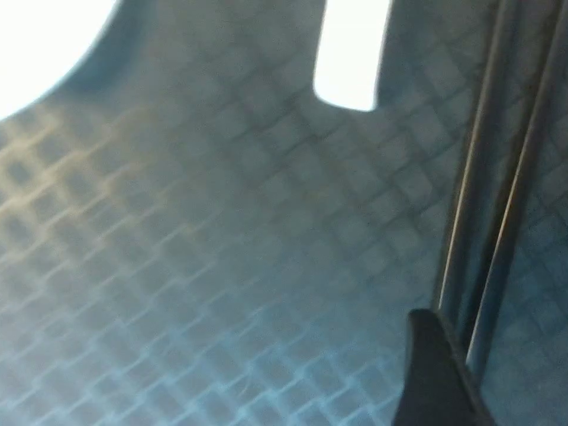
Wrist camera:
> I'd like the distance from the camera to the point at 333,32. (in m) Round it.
0.13
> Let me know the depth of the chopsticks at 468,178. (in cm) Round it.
14
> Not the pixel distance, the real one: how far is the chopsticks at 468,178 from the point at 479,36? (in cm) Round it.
4
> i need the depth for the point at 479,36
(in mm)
134
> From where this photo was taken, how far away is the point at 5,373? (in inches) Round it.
6
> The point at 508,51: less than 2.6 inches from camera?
no
